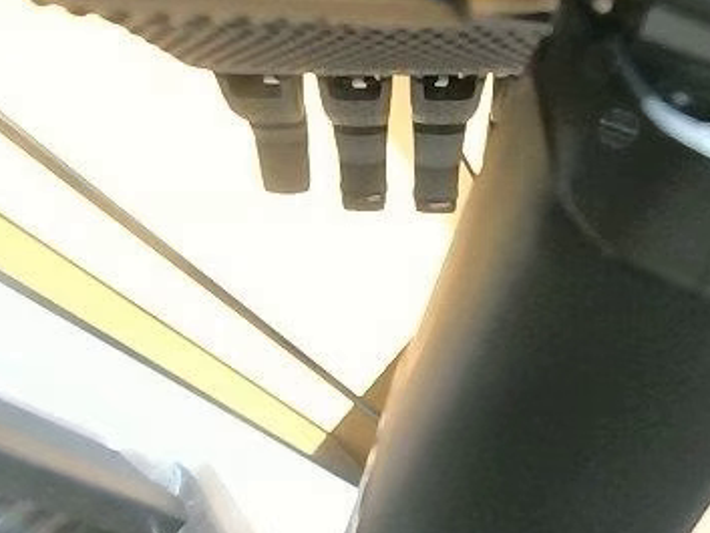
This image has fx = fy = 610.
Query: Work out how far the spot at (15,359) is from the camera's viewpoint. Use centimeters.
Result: 34.4 centimeters
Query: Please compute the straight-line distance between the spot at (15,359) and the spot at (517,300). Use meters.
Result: 0.341 meters
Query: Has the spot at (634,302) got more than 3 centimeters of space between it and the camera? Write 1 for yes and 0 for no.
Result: 1
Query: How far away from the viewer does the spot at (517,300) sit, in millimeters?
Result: 63 millimeters
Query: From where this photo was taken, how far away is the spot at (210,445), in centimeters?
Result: 44.3 centimeters
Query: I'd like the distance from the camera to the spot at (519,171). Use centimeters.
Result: 6.0 centimeters
